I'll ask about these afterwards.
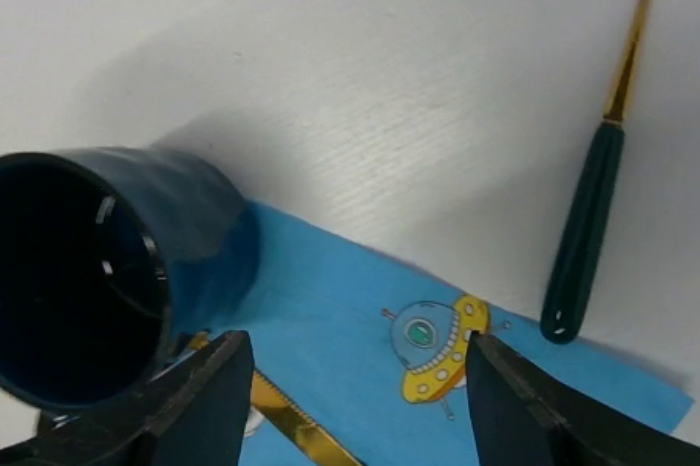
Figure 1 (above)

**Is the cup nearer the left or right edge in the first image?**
left

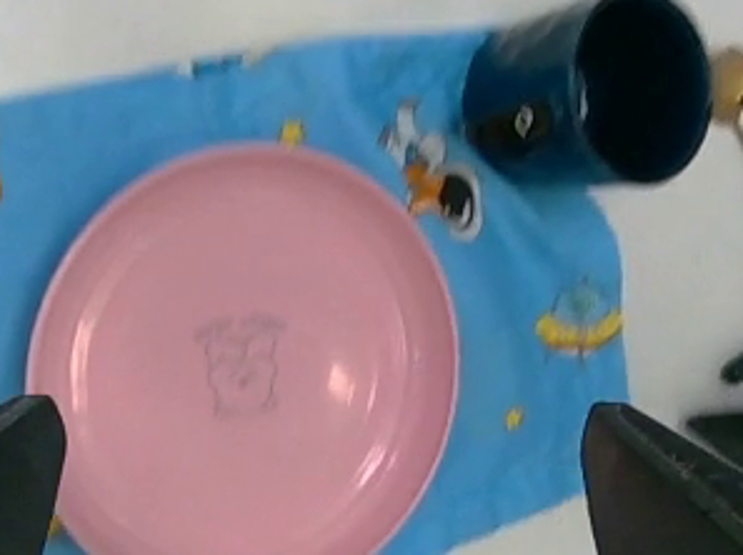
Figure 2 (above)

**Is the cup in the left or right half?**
right

